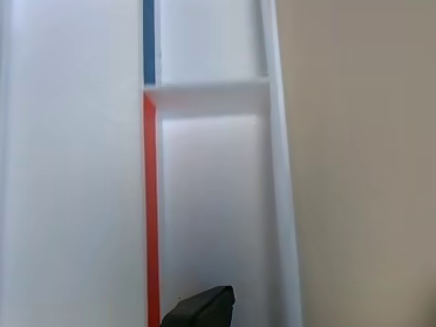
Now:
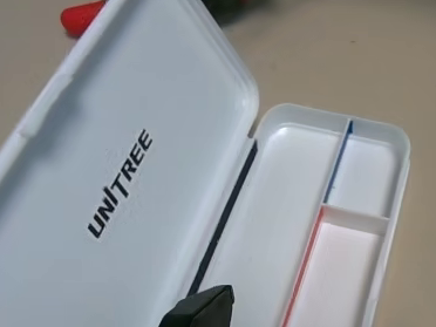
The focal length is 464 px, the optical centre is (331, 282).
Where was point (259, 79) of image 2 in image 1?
out of view
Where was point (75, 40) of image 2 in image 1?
out of view
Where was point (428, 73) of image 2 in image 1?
out of view
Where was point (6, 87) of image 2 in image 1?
out of view
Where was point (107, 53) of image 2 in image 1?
out of view
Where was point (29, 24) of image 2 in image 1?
out of view
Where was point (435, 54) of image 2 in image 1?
out of view
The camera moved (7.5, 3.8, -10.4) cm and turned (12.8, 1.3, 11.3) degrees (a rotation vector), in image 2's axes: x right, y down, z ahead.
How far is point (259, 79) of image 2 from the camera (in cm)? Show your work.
Match in image 1: out of view, so can't triangulate
Estimated depth ~ 29.2 cm
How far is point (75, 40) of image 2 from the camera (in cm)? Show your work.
Match in image 1: out of view, so can't triangulate
Estimated depth ~ 30.1 cm
